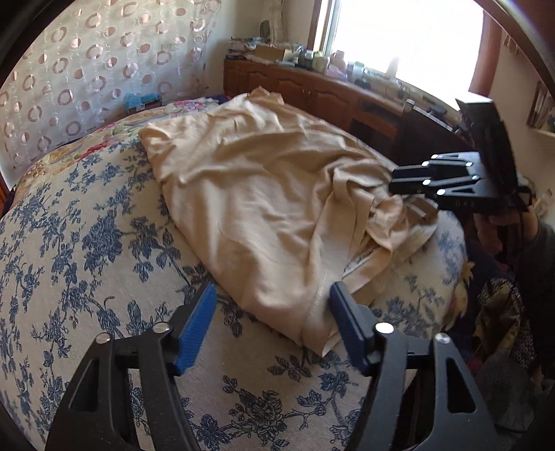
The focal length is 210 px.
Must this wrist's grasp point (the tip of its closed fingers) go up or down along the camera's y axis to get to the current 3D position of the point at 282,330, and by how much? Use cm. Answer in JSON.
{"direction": "down", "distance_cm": 2.4}

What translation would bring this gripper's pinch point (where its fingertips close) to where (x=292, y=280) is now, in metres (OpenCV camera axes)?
(0.013, -0.005, 0.001)

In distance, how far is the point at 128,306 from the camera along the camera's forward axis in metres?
0.122

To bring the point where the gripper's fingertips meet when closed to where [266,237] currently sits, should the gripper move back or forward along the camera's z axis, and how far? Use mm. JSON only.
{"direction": "forward", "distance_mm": 26}

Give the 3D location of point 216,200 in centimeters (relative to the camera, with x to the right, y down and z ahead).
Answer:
(-4.8, -2.8, 17.9)

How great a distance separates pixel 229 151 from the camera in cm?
21.6

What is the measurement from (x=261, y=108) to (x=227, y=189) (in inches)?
7.38

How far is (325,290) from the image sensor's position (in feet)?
0.402

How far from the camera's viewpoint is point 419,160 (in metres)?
0.619

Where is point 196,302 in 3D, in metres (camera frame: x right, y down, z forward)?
(-0.035, 0.033, 0.092)

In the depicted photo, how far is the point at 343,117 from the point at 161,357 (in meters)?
1.399

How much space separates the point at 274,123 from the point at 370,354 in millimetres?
270

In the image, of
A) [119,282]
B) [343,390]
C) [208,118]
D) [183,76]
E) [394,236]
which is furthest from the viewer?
[183,76]

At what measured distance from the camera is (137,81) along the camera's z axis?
46.71 inches

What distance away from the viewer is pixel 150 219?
0.174 meters

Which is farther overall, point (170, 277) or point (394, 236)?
point (394, 236)

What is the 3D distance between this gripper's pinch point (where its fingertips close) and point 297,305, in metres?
0.021

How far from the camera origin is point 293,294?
12.2 centimetres

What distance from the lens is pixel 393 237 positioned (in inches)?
6.82

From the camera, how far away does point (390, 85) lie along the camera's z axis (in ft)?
3.363

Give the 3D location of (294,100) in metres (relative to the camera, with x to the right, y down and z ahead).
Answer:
(0.161, -0.952, 1.326)

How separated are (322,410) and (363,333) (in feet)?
0.247

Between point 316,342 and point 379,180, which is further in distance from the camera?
point 379,180

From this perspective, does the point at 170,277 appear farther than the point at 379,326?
Yes

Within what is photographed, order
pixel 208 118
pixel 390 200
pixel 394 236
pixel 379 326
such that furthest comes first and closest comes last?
pixel 208 118, pixel 390 200, pixel 394 236, pixel 379 326

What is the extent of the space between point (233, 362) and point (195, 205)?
4.98 inches

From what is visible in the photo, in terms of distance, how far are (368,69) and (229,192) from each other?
5.501 ft
